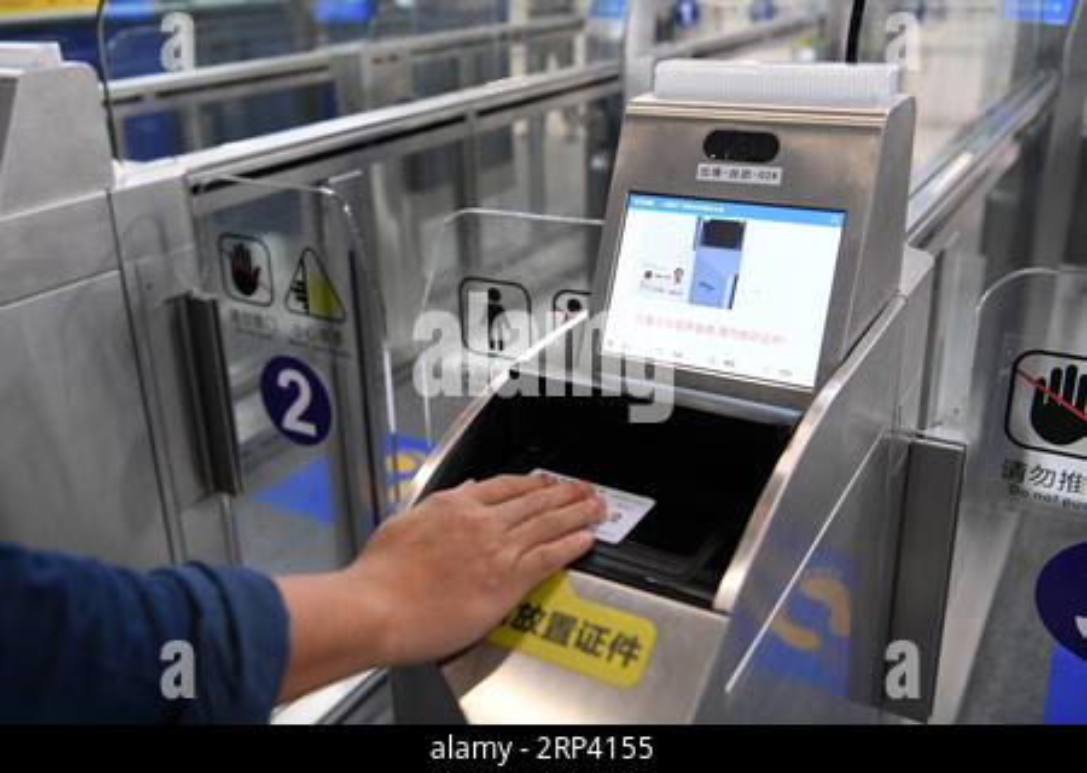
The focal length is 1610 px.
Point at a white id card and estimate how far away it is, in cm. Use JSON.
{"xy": [617, 508], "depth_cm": 104.2}
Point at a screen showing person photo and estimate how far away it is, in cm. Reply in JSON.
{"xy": [725, 286], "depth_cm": 105.9}
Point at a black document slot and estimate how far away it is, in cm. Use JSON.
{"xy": [638, 465], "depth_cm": 110.9}
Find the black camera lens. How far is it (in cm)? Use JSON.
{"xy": [742, 146], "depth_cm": 105.4}
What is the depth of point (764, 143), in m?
1.047
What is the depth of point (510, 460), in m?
1.104
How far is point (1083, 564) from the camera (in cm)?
111.5
